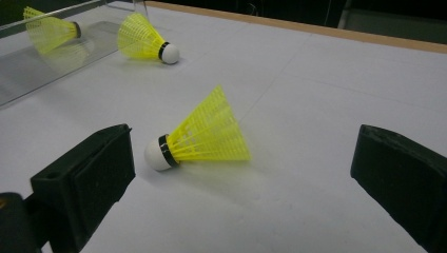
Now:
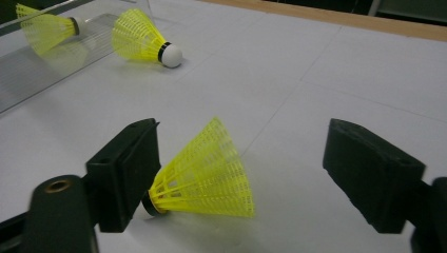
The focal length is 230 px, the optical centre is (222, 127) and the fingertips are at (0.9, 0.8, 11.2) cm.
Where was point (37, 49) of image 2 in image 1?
[40, 48]
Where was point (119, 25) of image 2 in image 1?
[125, 26]
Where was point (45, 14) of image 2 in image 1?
[50, 17]
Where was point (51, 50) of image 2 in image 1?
[53, 50]
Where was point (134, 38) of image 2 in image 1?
[138, 37]
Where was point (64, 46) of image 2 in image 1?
[66, 47]
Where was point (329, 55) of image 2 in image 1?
[303, 55]
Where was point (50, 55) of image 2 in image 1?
[53, 54]
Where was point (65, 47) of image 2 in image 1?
[67, 48]
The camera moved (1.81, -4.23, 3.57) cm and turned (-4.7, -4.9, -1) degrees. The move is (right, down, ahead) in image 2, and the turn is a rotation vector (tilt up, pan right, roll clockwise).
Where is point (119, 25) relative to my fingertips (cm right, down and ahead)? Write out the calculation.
Match in image 1: (125, 26)
Lens distortion: small
Without the rotation = (125, 26) rotated by (4.7, 4.9, 1) degrees = (146, 5)
Parallax in x = 146 − 119 = 27 px
Pixels from centre = 146 − 222 = -76 px
Depth = (focal length × move right − pixels from centre × move ahead) / parallax = (230 × 1.81 − (-76) × 3.57) / 27 = (416.3 − (-271.32)) / 27 = 687.62 / 27 = 25.5 cm
Right of the camera = (x − centre x) × depth / focal length = (119 − 222) × 25.5 / 230 = -11.4 cm
Down from the camera = (y − centre y) × depth / focal length = (25 − 127) × 25.5 / 230 = -11.3 cm
From the fingertips = (right, down, depth) − fingertips = (-11.4, -11.3, 25.5) − (0.9, 0.8, 11.2) = (-12.3, -12.1, 14.3) cm
Between the fingers? no
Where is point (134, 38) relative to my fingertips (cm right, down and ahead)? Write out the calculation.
Match in image 1: (138, 37)
Lens distortion: small
Without the rotation = (138, 37) rotated by (4.7, 4.9, 1) degrees = (159, 16)
Parallax in x = 159 − 134 = 25 px
Pixels from centre = 159 − 222 = -63 px
Depth = (focal length × move right − pixels from centre × move ahead) / parallax = (230 × 1.81 − (-63) × 3.57) / 25 = (416.3 − (-224.91)) / 25 = 641.21 / 25 = 25.6 cm
Right of the camera = (x − centre x) × depth / focal length = (134 − 222) × 25.6 / 230 = -9.8 cm
Down from the camera = (y − centre y) × depth / focal length = (38 − 127) × 25.6 / 230 = -9.9 cm
From the fingertips = (right, down, depth) − fingertips = (-9.8, -9.9, 25.6) − (0.9, 0.8, 11.2) = (-10.7, -10.7, 14.4) cm
Between the fingers? no
